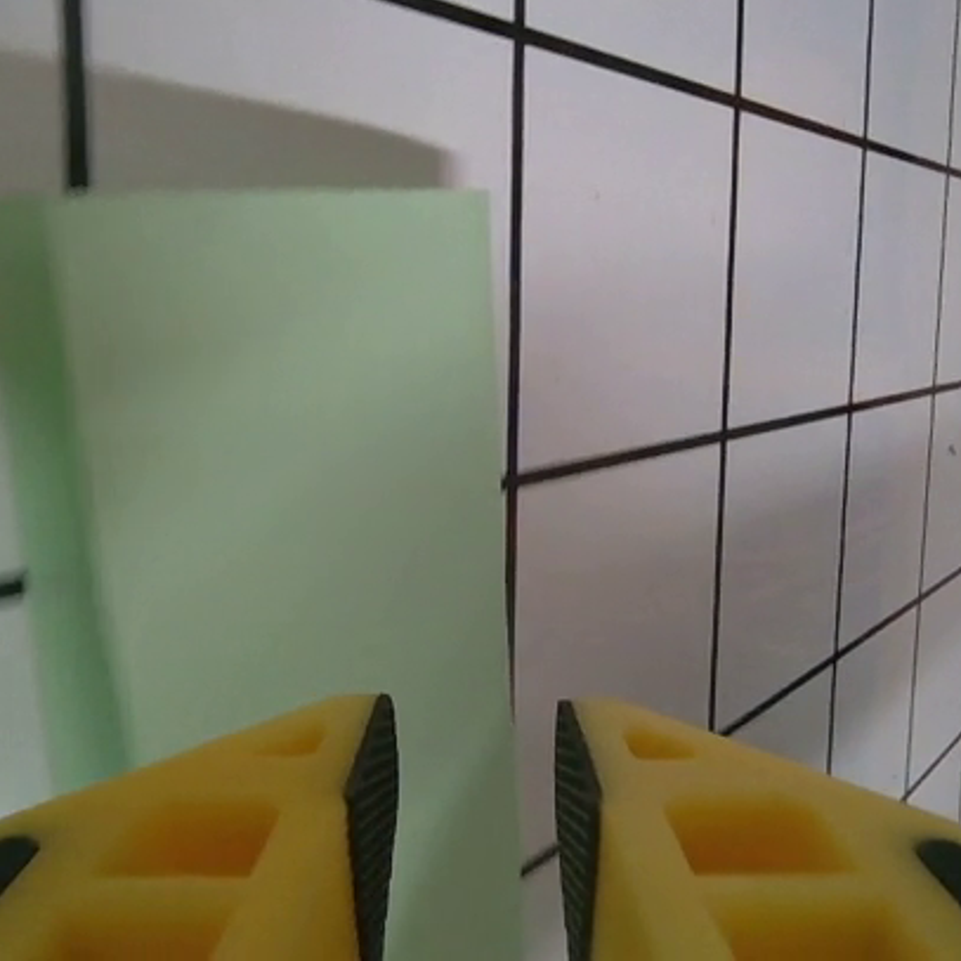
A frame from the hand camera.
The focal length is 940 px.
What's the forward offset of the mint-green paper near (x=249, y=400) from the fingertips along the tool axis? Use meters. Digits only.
0.076
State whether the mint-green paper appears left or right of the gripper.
left
